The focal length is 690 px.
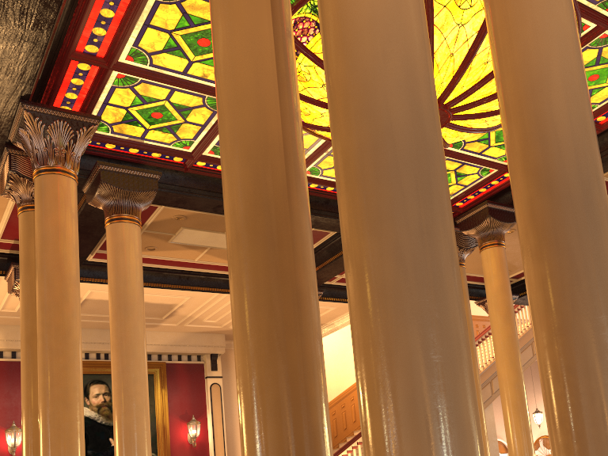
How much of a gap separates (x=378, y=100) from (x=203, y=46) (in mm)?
4732

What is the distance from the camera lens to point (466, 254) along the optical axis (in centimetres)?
1020

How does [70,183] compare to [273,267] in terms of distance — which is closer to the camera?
[273,267]

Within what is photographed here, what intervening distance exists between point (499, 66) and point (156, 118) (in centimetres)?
528

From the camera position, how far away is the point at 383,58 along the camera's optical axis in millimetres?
2186

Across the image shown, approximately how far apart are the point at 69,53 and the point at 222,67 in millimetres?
3850

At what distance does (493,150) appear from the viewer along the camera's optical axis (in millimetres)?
8671

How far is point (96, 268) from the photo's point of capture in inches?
439

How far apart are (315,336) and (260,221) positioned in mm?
495

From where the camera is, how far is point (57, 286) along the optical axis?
629 cm

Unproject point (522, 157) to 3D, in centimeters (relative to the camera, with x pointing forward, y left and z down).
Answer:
(263, -82, -27)

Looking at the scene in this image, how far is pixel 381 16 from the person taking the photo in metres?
2.24

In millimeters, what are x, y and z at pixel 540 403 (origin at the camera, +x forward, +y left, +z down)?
(20201, -7380, 5323)

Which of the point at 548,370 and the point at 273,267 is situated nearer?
the point at 548,370

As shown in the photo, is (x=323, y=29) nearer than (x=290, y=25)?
Yes

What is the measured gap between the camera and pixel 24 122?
6.71 metres

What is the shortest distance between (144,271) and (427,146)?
989cm

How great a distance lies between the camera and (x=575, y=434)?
2.20 metres

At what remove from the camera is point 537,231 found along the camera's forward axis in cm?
250

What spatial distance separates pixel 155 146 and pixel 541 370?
6334mm

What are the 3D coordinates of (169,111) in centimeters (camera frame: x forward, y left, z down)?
(749, 133, -112)

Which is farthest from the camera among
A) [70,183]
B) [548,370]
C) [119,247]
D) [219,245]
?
[219,245]

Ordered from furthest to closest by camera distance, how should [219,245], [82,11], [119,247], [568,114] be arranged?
[219,245], [119,247], [82,11], [568,114]
